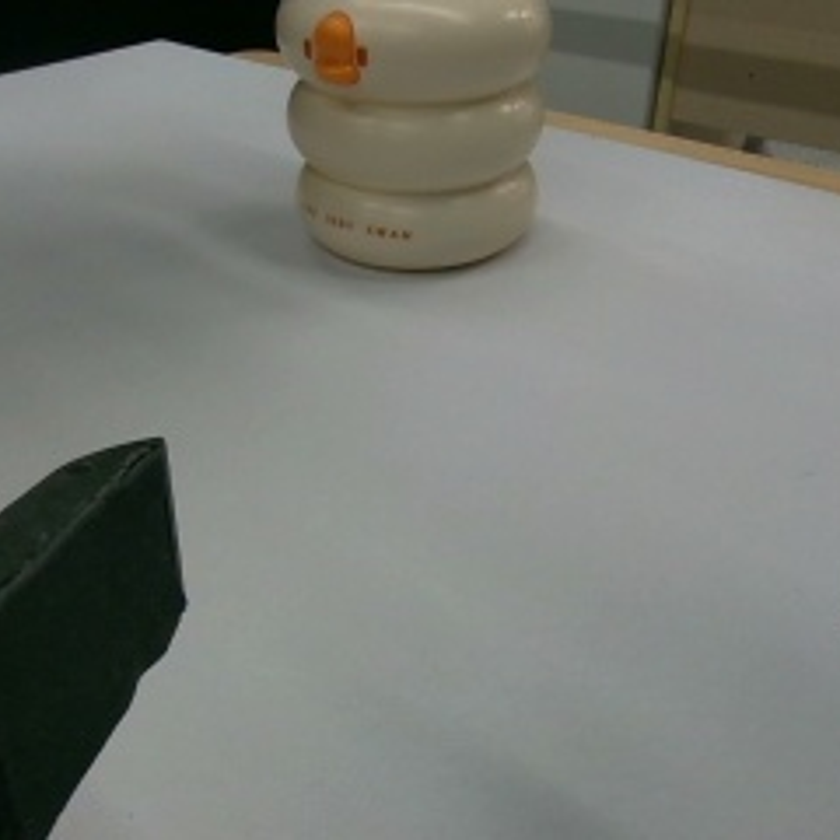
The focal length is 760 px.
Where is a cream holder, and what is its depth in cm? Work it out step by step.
Position in the image: (414, 131)
Edges: (292, 134), (537, 134)
Span in pixels = 537 - 292 = 245 px
Real span: about 9.4 cm
Distance = focal length * real span / span in pixels = 760 * 9.4 / 245 = 29.2 cm
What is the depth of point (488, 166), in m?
0.288
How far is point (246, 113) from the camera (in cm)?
47.8
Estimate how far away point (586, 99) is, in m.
1.512
